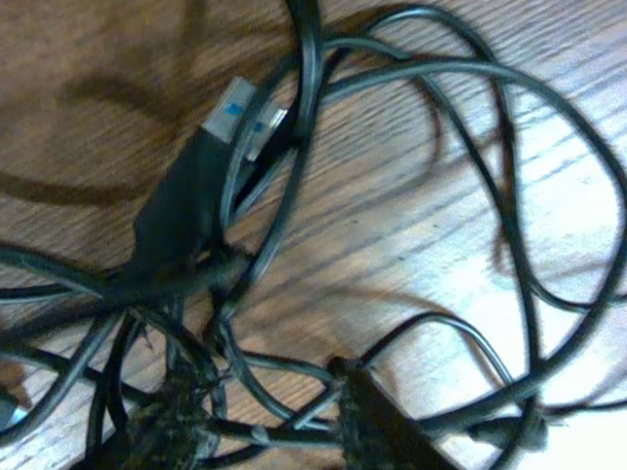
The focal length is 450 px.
(1) Roughly how far is point <558, 88> from point <325, 261> in the actual scene? Give it in cm. Return JSON.
Solution: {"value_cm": 9.2}
(2) Determine whether point <366, 115> is located at a distance greater than 9 cm from the camera. Return JSON.
Solution: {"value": true}
(3) Of point <27, 387> and point <558, 88>, which sits deeper in the scene? Return JSON.
Solution: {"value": "point <558, 88>"}
(4) Need the camera-distance difference: point <541, 413> minus point <298, 355>. Give it in cm. Return JSON.
Solution: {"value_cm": 5.1}
(5) Give the 3D distance separating point <27, 387> and point <541, 413>. Give it in cm. Return JSON.
Solution: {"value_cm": 19.6}
(6) Where along the depth axis is point <237, 22>, counting from the camera? Give it in cm. Return JSON.
Solution: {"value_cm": 11.0}
(7) How far is point <298, 355> located from point <237, 22>? Give it in cm. Return JSON.
Solution: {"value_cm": 10.0}
(8) From this vantage point, how far off is point <325, 261>? Give it in cm. Return JSON.
Solution: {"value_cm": 13.9}
